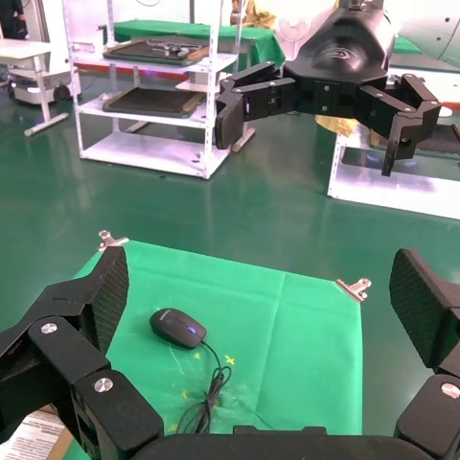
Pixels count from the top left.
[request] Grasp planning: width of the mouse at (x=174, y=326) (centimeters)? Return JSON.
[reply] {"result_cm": 5.5}
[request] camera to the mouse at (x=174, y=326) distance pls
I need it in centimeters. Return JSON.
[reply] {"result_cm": 72.4}
